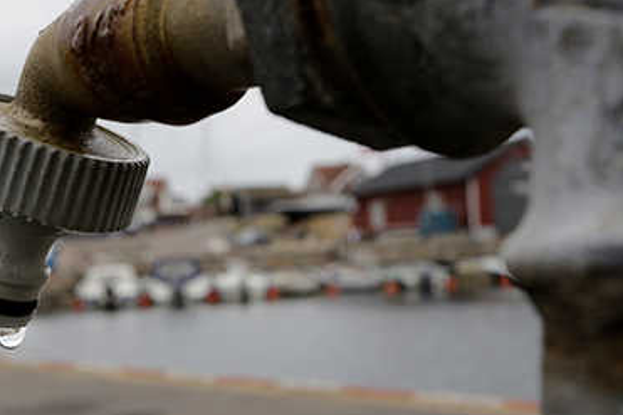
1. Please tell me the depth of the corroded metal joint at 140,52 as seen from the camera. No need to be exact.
20 cm, roughly.
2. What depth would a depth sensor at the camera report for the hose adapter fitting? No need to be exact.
It's 22 cm away.
